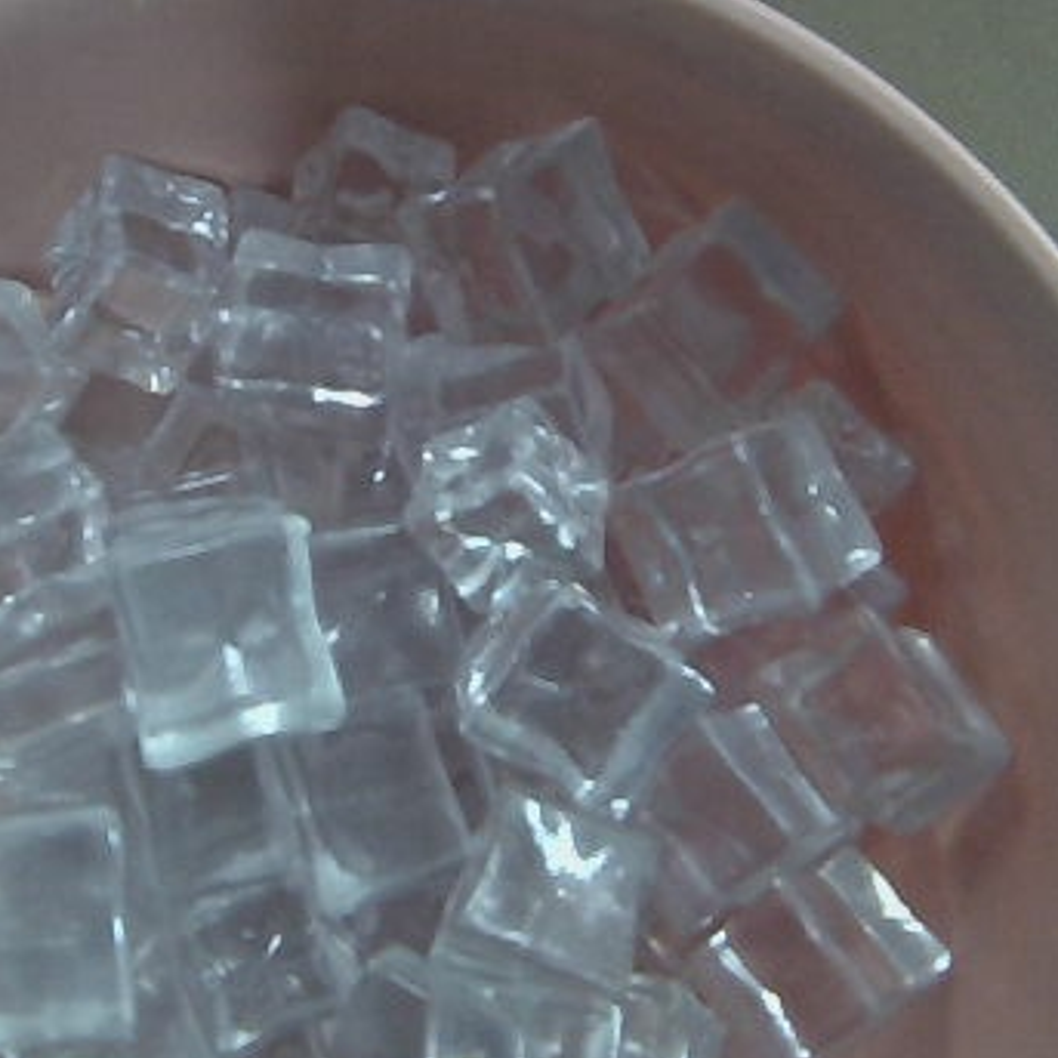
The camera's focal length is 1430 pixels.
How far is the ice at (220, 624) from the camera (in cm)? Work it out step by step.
Physical span ≈ 3.3 cm
Opposite edges: (196, 501), (245, 746)
Apparent span = √((245 - 196)² + (746 - 501)²) = 250 px
Distance from the camera = focal length · physical span / apparent span = 1430 · 3.3 / 250 = 18.9 cm
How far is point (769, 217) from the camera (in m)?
0.18
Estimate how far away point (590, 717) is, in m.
0.18
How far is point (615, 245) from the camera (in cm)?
19.0
